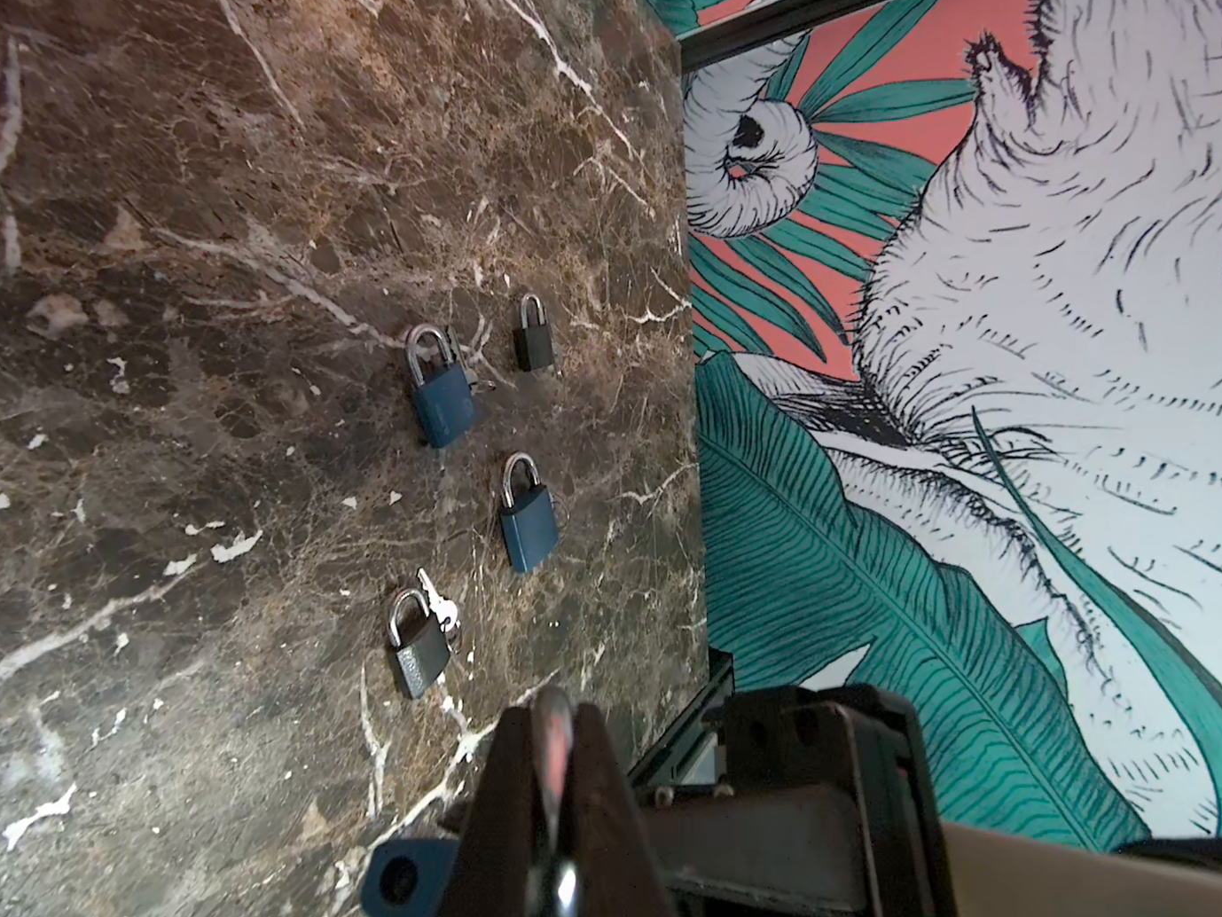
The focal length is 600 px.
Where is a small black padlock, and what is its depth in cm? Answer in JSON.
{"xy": [532, 338], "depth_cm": 41.5}
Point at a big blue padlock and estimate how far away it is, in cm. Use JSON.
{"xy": [526, 515], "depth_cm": 39.0}
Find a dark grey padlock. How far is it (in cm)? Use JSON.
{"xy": [419, 652], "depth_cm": 31.1}
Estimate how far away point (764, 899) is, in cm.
11.1
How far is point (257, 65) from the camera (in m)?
0.266
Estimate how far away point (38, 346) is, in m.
0.196
